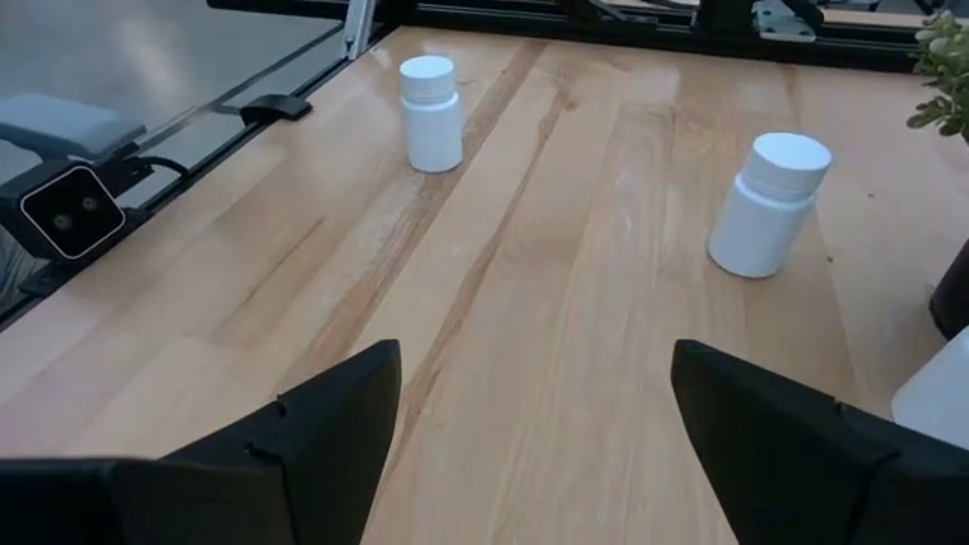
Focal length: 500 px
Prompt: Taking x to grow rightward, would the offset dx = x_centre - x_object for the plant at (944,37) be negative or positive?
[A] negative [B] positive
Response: [A] negative

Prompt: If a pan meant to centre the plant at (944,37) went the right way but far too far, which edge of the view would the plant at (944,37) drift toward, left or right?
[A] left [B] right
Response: [A] left

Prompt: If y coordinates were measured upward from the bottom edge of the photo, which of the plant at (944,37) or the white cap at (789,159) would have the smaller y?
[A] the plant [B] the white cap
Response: [B] the white cap

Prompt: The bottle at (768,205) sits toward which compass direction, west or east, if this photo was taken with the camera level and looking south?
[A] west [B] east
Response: [A] west

